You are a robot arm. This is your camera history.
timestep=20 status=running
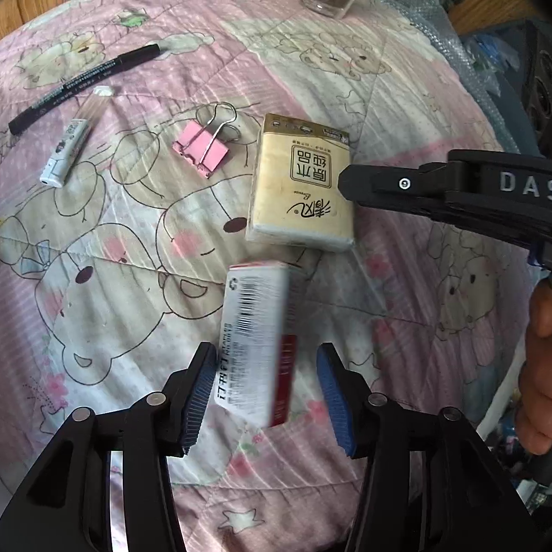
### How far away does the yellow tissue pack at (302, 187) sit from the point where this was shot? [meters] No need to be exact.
about 0.12 m

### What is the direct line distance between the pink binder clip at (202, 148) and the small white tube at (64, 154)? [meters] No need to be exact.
about 0.09 m

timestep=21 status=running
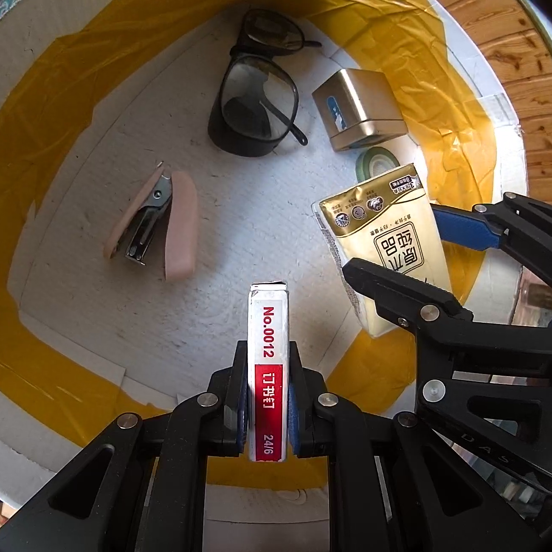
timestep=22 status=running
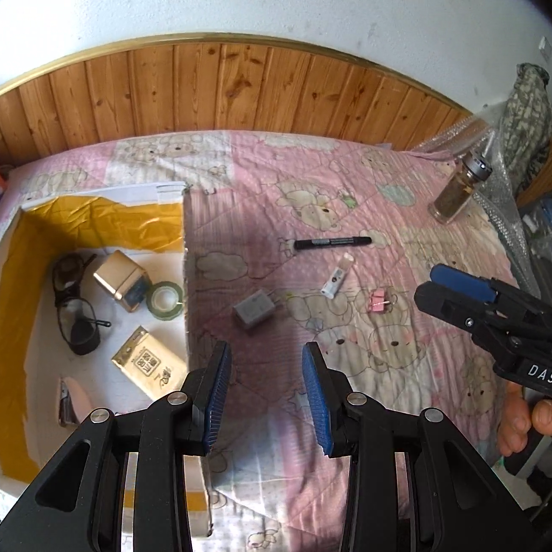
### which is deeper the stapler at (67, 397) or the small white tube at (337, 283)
the small white tube

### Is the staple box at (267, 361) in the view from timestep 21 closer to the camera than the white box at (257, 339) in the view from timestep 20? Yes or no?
yes

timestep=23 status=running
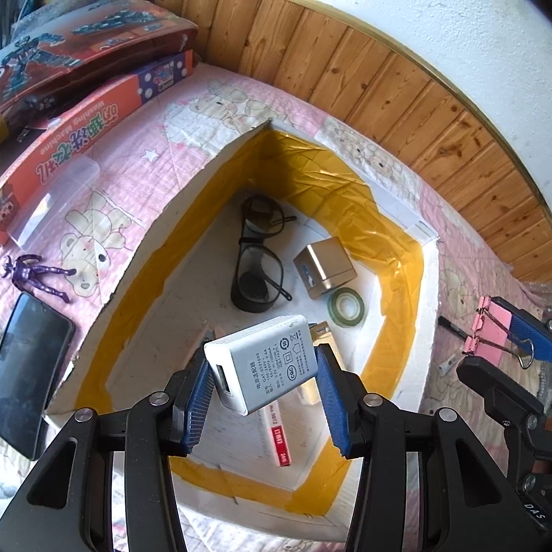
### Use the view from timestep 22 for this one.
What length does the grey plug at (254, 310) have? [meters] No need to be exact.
about 0.05 m

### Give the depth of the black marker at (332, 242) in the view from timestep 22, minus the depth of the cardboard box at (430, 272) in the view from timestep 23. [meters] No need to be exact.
0.15 m

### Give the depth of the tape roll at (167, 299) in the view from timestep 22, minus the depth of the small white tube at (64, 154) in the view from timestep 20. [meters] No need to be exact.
0.19 m

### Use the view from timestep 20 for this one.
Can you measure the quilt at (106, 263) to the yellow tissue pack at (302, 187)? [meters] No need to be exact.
about 0.11 m

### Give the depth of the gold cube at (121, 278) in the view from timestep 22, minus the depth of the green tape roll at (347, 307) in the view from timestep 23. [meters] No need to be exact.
-0.05 m

